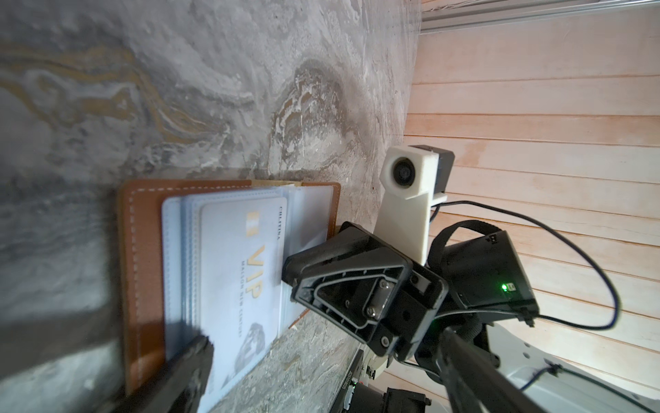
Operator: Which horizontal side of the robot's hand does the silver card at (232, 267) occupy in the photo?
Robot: left
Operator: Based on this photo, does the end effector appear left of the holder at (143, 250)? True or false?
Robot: false
